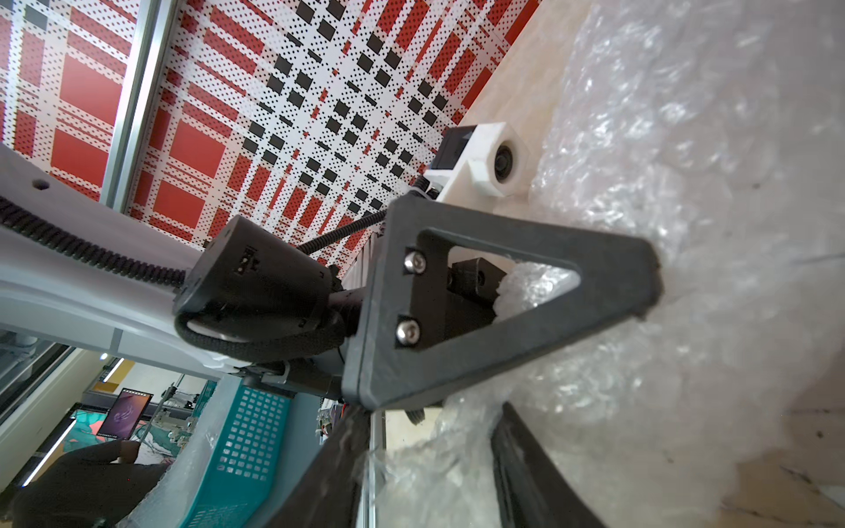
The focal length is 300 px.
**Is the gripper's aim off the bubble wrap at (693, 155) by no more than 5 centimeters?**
Nope.

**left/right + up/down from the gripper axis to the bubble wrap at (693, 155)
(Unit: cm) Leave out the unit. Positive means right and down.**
[6.3, -7.7]

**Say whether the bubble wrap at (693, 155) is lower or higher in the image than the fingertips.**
Higher.

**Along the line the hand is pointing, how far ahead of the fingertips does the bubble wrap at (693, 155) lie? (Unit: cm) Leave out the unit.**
1.1

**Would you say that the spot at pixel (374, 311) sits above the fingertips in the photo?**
Yep.

